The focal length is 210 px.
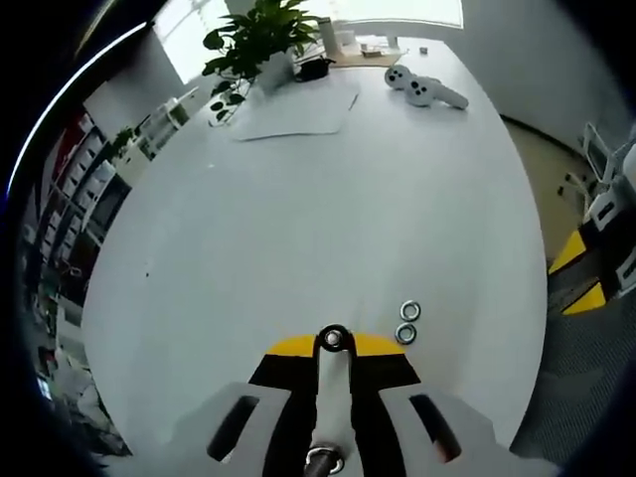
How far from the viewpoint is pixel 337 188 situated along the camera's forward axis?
260 mm

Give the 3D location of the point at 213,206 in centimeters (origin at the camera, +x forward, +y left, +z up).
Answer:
(30.9, 19.5, 6.0)

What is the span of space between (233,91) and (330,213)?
53.5 cm

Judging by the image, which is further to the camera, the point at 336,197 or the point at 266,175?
the point at 266,175

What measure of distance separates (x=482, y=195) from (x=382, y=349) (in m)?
0.23

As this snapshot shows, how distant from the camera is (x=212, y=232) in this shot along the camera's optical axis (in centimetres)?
28.0

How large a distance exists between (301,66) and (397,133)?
0.48 metres

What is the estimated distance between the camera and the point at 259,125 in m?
0.41

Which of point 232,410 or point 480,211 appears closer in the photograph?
point 232,410

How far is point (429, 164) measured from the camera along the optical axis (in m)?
0.25

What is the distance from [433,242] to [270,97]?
0.60 m

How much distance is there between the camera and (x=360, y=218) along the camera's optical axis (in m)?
0.23

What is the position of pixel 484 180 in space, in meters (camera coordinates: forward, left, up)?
(0.216, -0.205, 0.082)

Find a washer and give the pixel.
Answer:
(333, 340)

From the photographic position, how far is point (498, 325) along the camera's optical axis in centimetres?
14.1

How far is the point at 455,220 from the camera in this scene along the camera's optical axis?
20.3 cm

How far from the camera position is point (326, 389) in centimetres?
15.7
